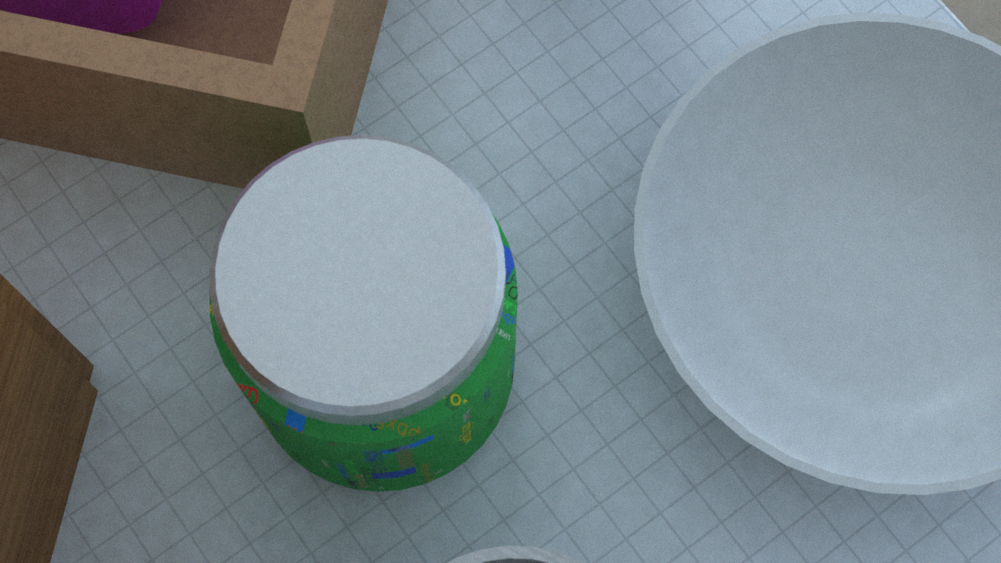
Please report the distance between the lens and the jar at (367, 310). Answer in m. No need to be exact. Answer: About 0.37 m
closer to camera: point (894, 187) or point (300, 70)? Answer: Point (300, 70)
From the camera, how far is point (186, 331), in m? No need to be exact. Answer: About 0.47 m
